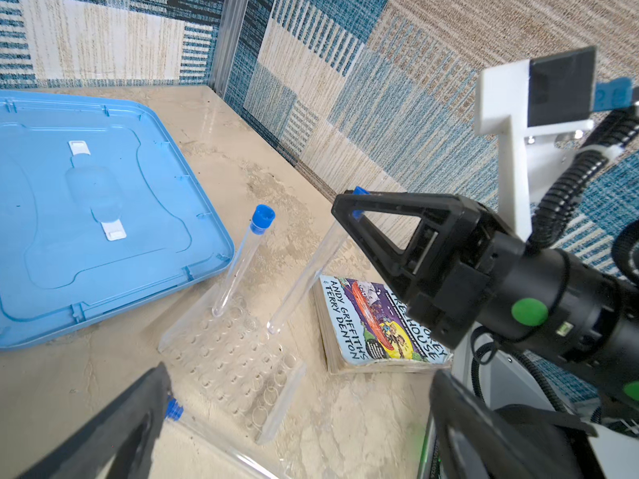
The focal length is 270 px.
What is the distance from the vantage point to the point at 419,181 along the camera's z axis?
527 mm

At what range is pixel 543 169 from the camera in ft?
0.51

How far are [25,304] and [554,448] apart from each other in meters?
0.48

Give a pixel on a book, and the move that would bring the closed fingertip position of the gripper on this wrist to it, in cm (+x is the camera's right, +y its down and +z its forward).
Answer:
[380,327], offset (9.2, 6.9, 29.8)

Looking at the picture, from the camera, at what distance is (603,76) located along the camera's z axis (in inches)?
14.31

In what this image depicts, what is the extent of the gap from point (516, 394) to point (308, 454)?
16.19 inches

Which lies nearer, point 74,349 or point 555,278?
point 555,278

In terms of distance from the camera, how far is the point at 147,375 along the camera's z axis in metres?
0.09

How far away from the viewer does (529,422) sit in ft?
0.90

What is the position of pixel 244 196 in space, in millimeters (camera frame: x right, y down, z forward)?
(-130, -69, 450)

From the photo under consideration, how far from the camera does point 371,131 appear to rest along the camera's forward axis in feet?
1.75

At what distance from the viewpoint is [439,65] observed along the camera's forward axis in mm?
439

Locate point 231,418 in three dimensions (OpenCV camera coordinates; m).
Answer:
(-0.087, 0.163, 0.261)

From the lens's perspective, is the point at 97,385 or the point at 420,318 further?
the point at 97,385

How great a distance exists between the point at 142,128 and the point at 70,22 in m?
0.17

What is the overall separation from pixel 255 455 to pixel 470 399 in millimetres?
252

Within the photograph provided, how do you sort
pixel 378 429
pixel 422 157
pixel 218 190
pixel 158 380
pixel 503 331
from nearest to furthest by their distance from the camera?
1. pixel 158 380
2. pixel 503 331
3. pixel 378 429
4. pixel 218 190
5. pixel 422 157

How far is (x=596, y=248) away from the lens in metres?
0.44

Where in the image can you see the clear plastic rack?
(230, 356)
